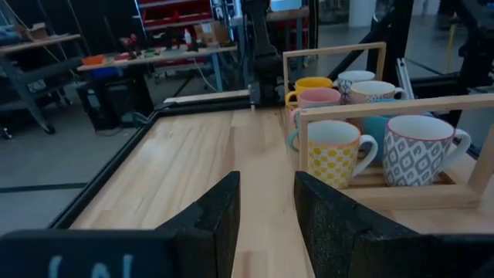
Q: Is the blue mug located at <374, 122> still farther away than 600 millimetres along the line the tool tip is pointing? Format: JSON
A: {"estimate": false}
Q: Give the lateral move that would center the gripper on the blue mug located at <374, 122>. I need it in millimetres. Format: JSON Positive means right.
A: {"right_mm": 209}
